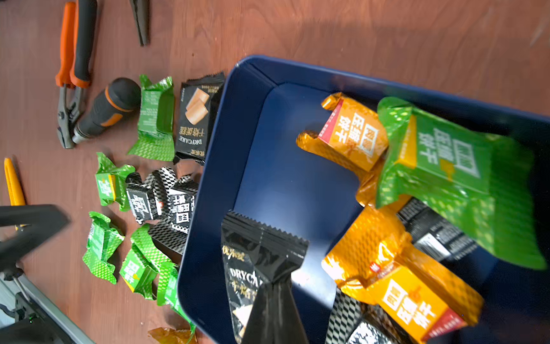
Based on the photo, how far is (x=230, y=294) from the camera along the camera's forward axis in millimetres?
130

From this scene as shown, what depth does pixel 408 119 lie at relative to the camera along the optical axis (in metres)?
0.116

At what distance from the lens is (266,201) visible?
0.194m

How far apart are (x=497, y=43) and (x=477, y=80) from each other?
0.021 m

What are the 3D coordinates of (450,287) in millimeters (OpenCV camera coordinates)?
(99, 61, 119)

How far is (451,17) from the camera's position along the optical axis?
5.38 inches

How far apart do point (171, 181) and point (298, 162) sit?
5.97 inches

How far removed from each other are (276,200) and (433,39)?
154 millimetres

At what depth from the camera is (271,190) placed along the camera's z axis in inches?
7.53

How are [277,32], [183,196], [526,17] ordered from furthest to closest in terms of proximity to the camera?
1. [183,196]
2. [277,32]
3. [526,17]

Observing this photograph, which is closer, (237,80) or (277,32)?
(237,80)

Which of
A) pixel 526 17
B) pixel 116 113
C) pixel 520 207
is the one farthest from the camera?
pixel 116 113

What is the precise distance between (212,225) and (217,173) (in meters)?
0.047

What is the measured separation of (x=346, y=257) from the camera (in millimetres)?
150

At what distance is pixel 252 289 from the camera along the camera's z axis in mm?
120

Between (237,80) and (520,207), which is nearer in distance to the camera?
(520,207)

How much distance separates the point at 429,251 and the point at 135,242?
292mm

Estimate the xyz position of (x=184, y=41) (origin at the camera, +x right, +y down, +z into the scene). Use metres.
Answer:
(-0.096, -0.129, 0.230)

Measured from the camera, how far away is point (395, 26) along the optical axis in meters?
0.149

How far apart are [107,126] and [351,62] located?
300mm

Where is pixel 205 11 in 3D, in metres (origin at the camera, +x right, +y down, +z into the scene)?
(-0.069, -0.148, 0.217)

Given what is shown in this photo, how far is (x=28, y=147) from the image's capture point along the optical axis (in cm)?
40.0

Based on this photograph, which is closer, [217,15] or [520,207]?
[520,207]
